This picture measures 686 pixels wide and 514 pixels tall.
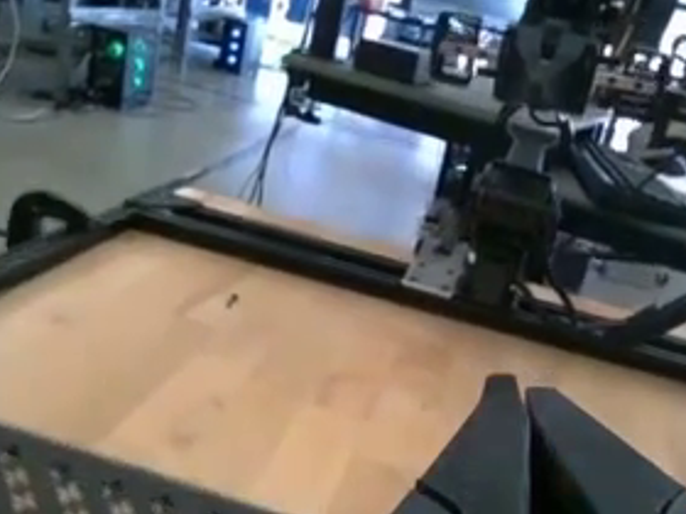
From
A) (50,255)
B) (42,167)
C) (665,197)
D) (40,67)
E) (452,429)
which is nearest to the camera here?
(452,429)

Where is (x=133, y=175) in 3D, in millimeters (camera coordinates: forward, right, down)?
(3949, -980, -389)

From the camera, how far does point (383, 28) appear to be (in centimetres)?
132.8

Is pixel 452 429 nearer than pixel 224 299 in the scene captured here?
Yes

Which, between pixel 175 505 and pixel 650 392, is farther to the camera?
pixel 650 392

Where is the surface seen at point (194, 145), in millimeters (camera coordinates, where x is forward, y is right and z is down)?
(4685, -825, -632)

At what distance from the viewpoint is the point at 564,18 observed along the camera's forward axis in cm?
60.5

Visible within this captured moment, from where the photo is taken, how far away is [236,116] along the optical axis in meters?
5.487

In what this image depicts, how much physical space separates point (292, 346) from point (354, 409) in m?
0.097

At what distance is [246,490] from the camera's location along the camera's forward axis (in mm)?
465

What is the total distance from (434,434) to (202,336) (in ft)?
0.663

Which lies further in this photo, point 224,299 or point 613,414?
point 224,299

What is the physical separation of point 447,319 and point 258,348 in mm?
216

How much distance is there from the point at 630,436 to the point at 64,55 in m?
4.957

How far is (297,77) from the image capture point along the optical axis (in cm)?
132.8

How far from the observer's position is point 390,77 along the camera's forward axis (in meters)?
1.279

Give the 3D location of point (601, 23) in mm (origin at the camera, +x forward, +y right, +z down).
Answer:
(606, 203, -184)

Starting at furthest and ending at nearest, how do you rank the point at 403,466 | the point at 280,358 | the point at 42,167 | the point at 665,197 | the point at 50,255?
the point at 42,167 > the point at 665,197 > the point at 50,255 > the point at 280,358 > the point at 403,466

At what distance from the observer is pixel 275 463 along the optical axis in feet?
1.629

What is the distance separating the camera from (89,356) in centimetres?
58.0

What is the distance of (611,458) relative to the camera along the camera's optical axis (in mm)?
79

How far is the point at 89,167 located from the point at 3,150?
14.90 inches

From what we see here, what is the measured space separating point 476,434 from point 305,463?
431mm
